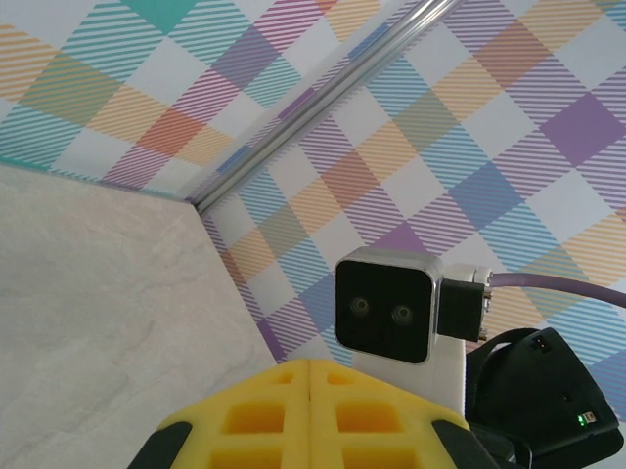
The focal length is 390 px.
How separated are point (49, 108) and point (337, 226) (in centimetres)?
50.0

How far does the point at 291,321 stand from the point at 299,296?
55mm

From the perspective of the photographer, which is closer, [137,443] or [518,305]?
[137,443]

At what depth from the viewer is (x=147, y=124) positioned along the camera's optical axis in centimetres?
59.4

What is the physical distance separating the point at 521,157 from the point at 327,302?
433mm

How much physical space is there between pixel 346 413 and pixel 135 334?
1.607 ft

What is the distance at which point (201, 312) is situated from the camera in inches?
24.68

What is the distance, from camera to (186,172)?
756 millimetres

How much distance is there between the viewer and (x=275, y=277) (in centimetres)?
80.9

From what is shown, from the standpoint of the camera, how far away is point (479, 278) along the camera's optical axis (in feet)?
0.50

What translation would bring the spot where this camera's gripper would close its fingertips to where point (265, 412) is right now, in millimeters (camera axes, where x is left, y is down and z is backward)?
(8, -3, 23)

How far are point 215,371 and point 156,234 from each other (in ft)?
0.83

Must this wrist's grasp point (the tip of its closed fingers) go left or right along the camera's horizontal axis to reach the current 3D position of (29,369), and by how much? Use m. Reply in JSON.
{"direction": "left", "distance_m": 0.268}

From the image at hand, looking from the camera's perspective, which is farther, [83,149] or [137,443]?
[83,149]

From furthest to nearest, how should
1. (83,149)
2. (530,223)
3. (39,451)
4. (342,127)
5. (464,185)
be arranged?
(342,127) → (464,185) → (530,223) → (83,149) → (39,451)

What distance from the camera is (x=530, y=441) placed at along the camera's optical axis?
192 millimetres

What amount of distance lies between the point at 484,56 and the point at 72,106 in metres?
0.66

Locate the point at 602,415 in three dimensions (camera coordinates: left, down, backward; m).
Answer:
(-0.142, 0.087, -0.184)

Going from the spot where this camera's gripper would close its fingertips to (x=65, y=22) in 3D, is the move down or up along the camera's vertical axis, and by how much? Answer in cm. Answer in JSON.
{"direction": "up", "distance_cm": 26.4}

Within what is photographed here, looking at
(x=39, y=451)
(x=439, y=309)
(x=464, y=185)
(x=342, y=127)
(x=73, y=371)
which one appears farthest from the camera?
(x=342, y=127)

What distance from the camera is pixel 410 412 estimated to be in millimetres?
65

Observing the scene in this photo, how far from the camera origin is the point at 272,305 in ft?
2.65

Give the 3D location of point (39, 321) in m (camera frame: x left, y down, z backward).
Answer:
(0.283, 0.091, -0.401)

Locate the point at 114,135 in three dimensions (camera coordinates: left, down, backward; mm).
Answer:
(290, -152, -575)

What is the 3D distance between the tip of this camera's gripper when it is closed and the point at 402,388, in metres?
0.08

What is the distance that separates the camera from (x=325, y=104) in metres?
0.76

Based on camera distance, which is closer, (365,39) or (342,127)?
(365,39)
